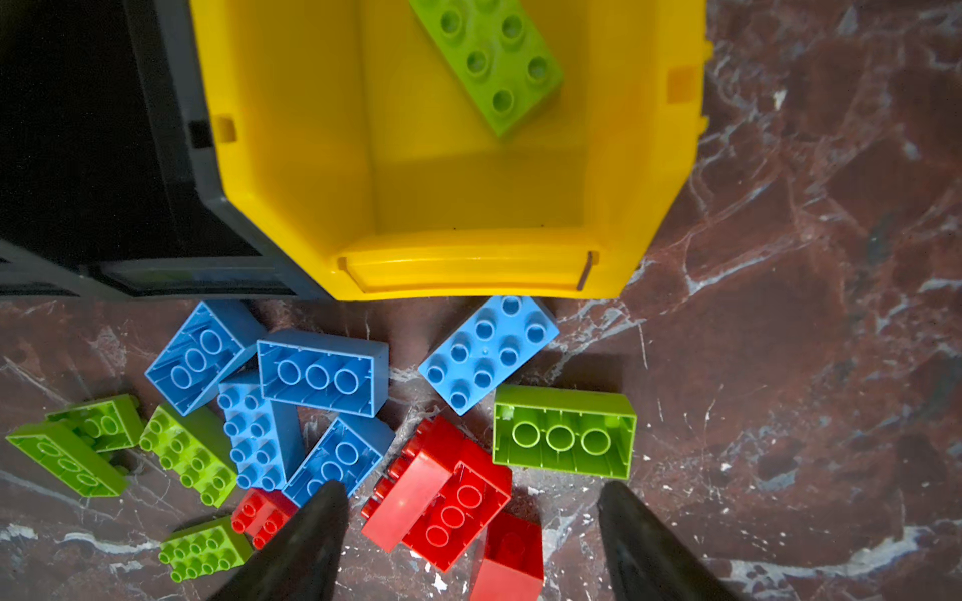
**Question:** If the blue brick at 212,345 were pushed sideways until it fit snugly against the lime green lego at 562,430, which way would it travel in the photo, left or right?
(1) right
(2) left
**Answer:** 1

**Question:** If I put my fingers on the left side of the blue brick at 212,345, from the camera's view, are they between the blue brick at 212,345 and the lime green lego at 562,430?
(1) no
(2) yes
**Answer:** 1

